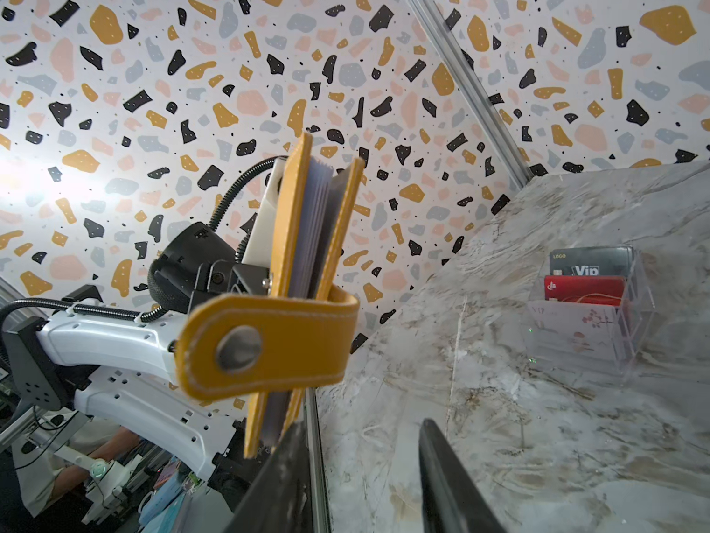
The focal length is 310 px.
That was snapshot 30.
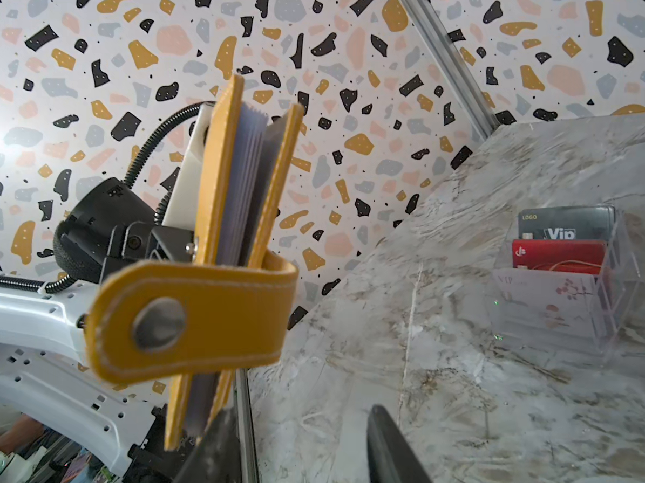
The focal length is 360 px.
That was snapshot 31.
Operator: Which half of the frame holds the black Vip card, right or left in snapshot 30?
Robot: right
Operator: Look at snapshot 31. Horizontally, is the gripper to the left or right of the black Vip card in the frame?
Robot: left
